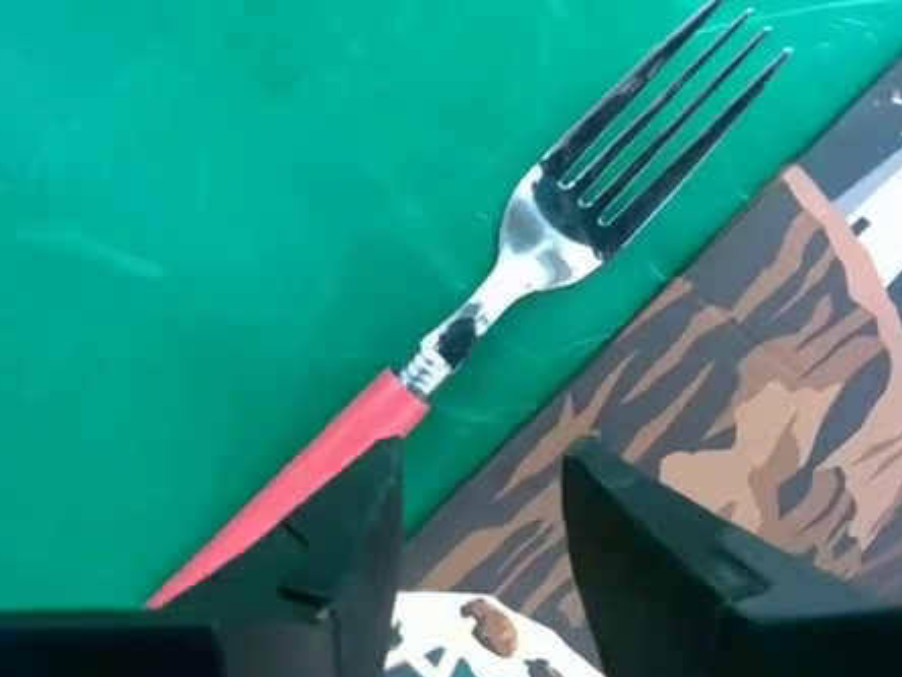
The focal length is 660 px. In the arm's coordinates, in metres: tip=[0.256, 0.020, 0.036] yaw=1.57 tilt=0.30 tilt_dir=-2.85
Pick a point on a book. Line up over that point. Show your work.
Book: at (805, 366)
Where the gripper would land: (498, 432)
Offset right in the image ~ 0.066 m
Offset up in the image ~ 0.016 m
Image right, in the arm's axes = (cos(yaw), sin(yaw)) = (cos(1.57), sin(1.57)) = (0.001, 1.000)
Image up, in the arm's axes = (-sin(yaw), cos(yaw)) = (-1.000, 0.001)
Move = offset right * image right + offset up * image up = 0.066 * (0.001, 1.000) + 0.016 * (-1.000, 0.001) = (-0.016, 0.066) m
Goal = tip + move = (0.256, 0.020) + (-0.016, 0.066) = (0.240, 0.086) m
Length of the move = sqrt((-0.016)**2 + 0.066**2) = 0.068 m
Already lined up (within 0.02 m)? 0.068 >= 0.02, so no
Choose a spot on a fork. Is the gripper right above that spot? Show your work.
Fork: at (498, 305)
Where the gripper would land: (498, 432)
Offset right in the image ~ 0.000 m
Offset up in the image ~ 0.029 m
Image right, in the arm's axes = (cos(yaw), sin(yaw)) = (cos(1.57), sin(1.57)) = (0.001, 1.000)
Image up, in the arm's axes = (-sin(yaw), cos(yaw)) = (-1.000, 0.001)
Move = offset right * image right + offset up * image up = 0.000 * (0.001, 1.000) + 0.029 * (-1.000, 0.001) = (-0.029, 0.000) m
Goal = tip + move = (0.256, 0.020) + (-0.029, 0.000) = (0.227, 0.020) m
Length of the move = sqrt((-0.029)**2 + 0.000**2) = 0.029 m
Lined up (within 0.02 m)? 0.029 >= 0.02, so no
